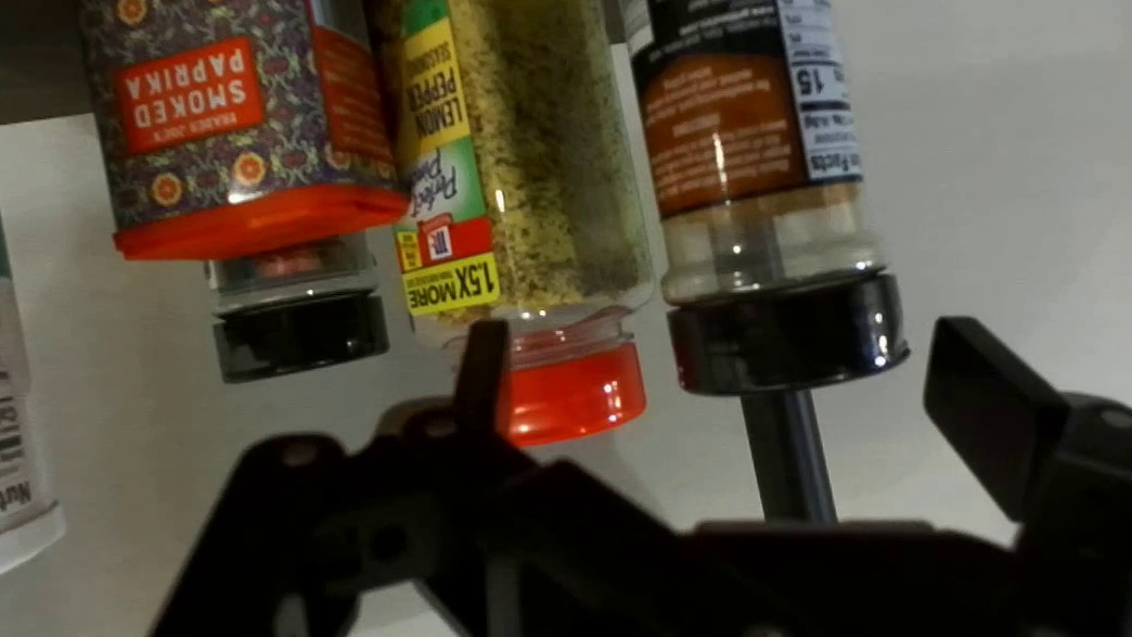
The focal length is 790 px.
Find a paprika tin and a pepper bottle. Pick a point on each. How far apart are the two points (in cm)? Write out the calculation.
Paprika tin: at (204, 27), depth: about 18.7 cm
Pepper bottle: at (540, 145), depth: about 21.3 cm
Offset across the image: about 8.1 cm
Depth offset = 21.3 - 18.7 = 2.6 cm
Distance = sqrt(offset across the image^2 + depth offset^2) = sqrt(8.1^2 + 2.6^2) = 8.5 cm
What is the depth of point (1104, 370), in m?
0.518
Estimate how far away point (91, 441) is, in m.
0.421
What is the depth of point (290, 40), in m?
0.187
